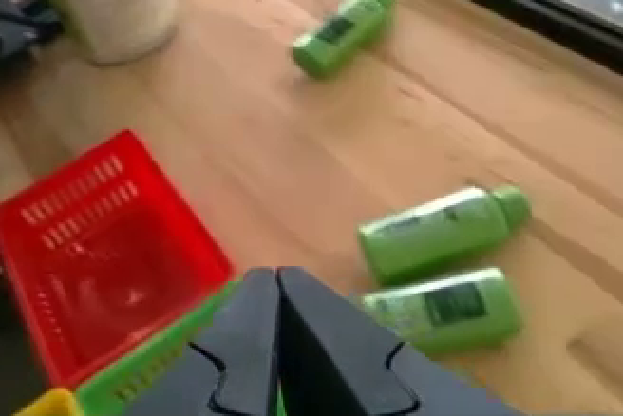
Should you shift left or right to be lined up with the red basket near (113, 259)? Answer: Left
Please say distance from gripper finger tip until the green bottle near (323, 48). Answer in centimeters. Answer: 39.6 cm
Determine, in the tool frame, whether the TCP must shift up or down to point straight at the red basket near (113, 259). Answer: Down
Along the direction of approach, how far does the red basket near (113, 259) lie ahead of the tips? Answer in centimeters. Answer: 28.6 cm
